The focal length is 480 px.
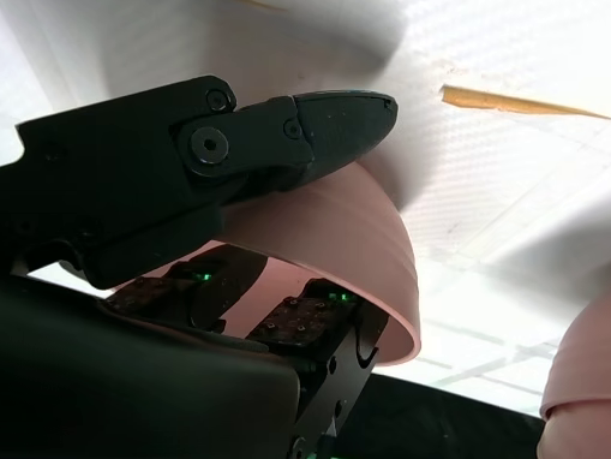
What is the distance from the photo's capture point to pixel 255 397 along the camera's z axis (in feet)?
0.246

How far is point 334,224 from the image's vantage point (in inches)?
5.00

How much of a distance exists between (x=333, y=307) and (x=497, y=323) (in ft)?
0.641

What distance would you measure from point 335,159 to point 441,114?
5.6 centimetres

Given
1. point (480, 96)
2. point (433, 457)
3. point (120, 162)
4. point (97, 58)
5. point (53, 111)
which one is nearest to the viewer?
point (120, 162)

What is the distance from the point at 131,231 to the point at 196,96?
0.028 metres

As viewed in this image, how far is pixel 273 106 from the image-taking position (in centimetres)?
9.5

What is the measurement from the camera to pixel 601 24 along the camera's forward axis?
0.107 m

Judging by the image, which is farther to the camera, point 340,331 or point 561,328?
point 561,328

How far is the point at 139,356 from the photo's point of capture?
6.3 cm

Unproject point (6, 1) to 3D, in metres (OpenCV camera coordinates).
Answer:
(-0.090, -0.068, 0.143)

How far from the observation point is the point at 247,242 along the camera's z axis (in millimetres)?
118

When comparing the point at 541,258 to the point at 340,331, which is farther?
the point at 541,258

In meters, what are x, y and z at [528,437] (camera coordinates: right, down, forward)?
(0.387, 0.361, 0.798)

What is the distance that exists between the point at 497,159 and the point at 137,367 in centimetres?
13.4

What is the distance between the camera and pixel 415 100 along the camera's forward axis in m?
0.141

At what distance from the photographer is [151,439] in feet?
0.204

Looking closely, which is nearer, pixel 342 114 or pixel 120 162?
pixel 120 162

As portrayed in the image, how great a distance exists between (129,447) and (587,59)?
129 millimetres

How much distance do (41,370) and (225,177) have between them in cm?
4.4

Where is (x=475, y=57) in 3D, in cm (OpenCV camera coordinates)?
(4.4, -4.5, 12.3)

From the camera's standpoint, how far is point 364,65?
0.440ft

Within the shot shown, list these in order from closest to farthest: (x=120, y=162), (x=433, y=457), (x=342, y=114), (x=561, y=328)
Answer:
1. (x=120, y=162)
2. (x=342, y=114)
3. (x=561, y=328)
4. (x=433, y=457)
